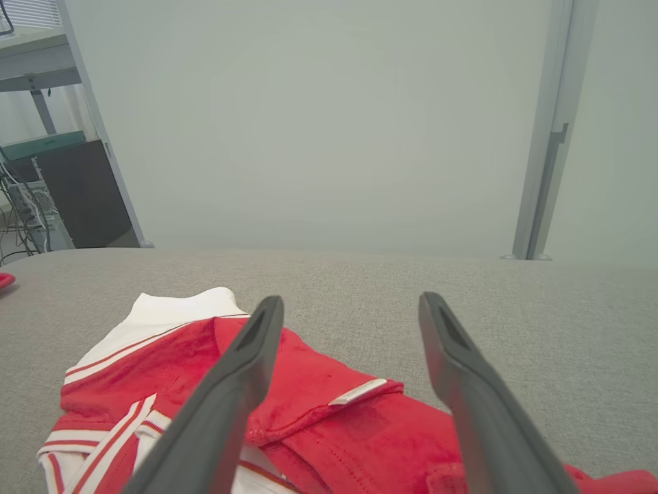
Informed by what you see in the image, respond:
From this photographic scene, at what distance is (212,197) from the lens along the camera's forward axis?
34.34 inches

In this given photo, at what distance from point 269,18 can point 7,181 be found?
1384mm

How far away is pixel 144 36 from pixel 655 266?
1.173 m

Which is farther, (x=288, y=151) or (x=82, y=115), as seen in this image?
(x=82, y=115)

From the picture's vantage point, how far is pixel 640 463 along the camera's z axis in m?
0.176

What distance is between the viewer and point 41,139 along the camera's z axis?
1386 mm

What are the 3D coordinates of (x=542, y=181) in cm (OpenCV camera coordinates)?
(42.1, -12.9, 65.4)

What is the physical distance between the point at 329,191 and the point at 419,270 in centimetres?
41.5

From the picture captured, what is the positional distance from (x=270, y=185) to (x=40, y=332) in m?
0.543

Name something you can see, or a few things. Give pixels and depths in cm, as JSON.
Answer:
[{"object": "garment", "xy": [347, 425], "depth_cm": 18.4}, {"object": "grey post", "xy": [545, 137], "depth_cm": 62.5}]

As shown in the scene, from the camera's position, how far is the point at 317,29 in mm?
662

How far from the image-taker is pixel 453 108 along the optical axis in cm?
64.9

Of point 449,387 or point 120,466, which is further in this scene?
point 120,466

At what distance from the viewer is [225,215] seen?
884mm

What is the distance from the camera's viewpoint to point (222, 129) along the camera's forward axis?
2.604 feet

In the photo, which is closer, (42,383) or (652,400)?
(652,400)

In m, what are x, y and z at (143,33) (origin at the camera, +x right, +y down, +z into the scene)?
(-0.390, -0.447, 0.756)

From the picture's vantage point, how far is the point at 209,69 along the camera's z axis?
2.454ft
